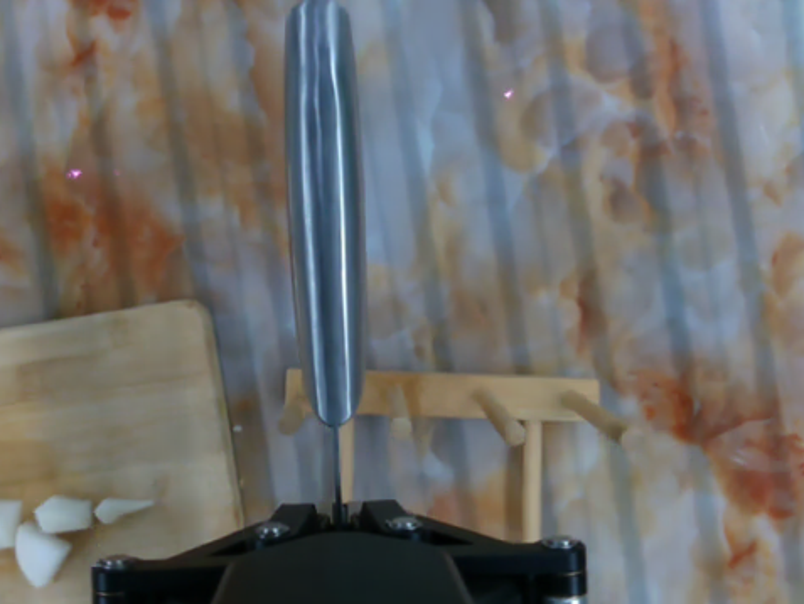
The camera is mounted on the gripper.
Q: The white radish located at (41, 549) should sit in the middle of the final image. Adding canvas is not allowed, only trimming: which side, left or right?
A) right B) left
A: A) right
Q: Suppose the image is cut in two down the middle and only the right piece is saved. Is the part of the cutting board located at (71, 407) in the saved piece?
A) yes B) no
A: B) no
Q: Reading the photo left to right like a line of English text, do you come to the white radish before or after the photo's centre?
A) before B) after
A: A) before
